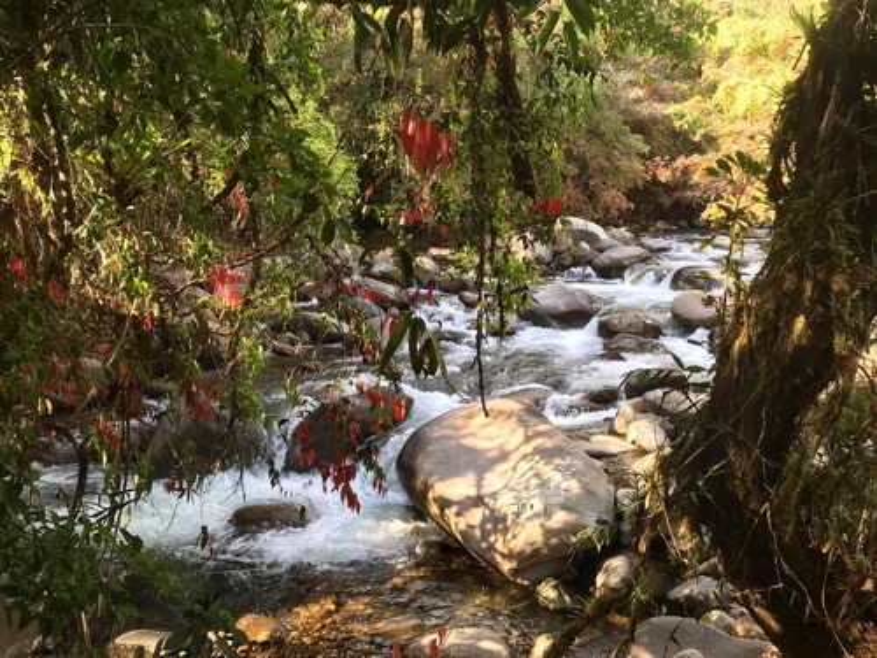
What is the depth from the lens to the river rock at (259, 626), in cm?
464.5
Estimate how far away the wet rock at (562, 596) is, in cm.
485.2
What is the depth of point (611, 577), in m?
4.855
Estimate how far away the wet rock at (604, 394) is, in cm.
809.4
